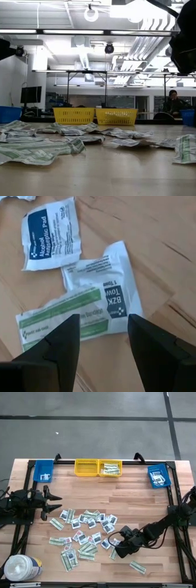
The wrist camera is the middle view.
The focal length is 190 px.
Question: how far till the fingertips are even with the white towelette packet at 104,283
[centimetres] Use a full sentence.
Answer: Along the tool axis, the white towelette packet at 104,283 sits beyond the tool tip by 2.0 cm.

